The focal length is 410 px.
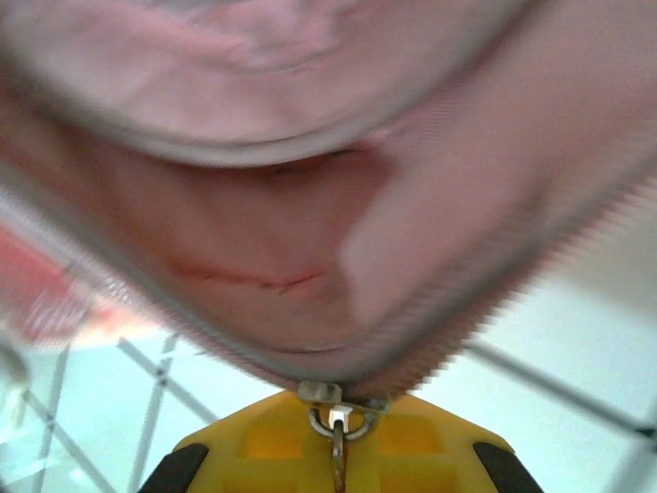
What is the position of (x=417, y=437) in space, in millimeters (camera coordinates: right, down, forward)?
(16, 33, 71)

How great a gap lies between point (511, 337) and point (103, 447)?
0.266m

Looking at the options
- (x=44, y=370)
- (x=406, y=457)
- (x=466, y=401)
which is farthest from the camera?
(x=44, y=370)

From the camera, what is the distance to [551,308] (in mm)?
129

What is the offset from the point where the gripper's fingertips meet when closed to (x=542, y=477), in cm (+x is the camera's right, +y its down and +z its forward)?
(6.9, 4.0, 3.9)

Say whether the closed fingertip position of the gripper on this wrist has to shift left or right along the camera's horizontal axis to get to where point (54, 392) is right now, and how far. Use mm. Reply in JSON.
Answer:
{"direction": "left", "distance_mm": 203}

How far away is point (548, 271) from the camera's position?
0.129 meters

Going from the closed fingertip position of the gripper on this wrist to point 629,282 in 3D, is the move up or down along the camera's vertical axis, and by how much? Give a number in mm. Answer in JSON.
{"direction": "up", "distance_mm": 25}

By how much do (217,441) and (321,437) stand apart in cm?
1.7

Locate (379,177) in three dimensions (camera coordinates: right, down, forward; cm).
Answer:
(1.8, -2.5, 14.0)

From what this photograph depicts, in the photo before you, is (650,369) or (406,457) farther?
(650,369)

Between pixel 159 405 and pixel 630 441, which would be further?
pixel 159 405

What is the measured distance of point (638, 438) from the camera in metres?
0.119

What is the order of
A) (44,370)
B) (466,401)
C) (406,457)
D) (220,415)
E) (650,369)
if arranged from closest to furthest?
1. (406,457)
2. (650,369)
3. (466,401)
4. (220,415)
5. (44,370)

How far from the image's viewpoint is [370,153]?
14.6 centimetres

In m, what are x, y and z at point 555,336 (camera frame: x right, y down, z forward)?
(0.073, 0.027, 0.129)

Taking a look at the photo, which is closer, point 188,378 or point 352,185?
point 352,185

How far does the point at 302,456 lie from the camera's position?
0.062 metres

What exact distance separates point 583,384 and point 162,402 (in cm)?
20.9

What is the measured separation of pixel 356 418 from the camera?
7.1 cm

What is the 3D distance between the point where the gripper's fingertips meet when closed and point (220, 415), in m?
0.137

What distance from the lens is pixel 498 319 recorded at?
138 mm

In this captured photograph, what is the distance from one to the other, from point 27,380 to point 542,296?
1.200ft

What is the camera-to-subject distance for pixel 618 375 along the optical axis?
0.396ft

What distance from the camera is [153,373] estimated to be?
0.234 metres

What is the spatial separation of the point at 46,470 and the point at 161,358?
17.6 centimetres
